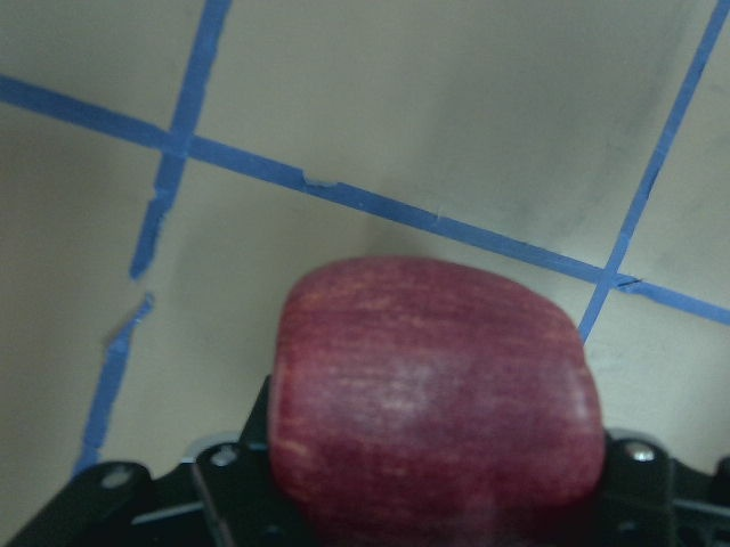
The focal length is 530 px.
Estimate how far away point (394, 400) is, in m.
0.11
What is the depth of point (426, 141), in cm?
25.4
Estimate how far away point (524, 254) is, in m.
0.29
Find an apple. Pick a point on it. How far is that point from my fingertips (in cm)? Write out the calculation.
Where the fingertips would meet: at (412, 401), depth ≈ 15.9 cm
Apple: at (435, 409), depth ≈ 11.4 cm
Ahead = object depth − fingertip depth = 11.4 − 15.9 = -4.5 cm
Right of the fingertips ≈ 0.2 cm
Down from the fingertips ≈ -0.9 cm
Distance = √(ahead² + right² + down²) = √((-4.5)² + 0.2² + (-0.9)²) = 4.6 cm
